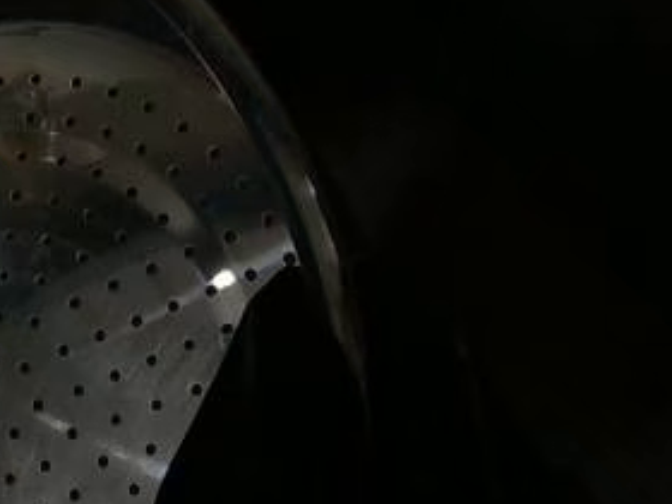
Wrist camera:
Distance (the surface at column 10, row 248, the surface at column 229, row 56) = 8.8 cm
the surface at column 46, row 85 rearward offset from the surface at column 214, row 44 = 6.7 cm
the surface at column 255, row 238-the surface at column 229, row 56 closer to camera = the surface at column 229, row 56
straight-line distance the surface at column 214, row 44 to the surface at column 255, row 238 = 6.3 cm
depth of the surface at column 80, row 94 = 15.9 cm
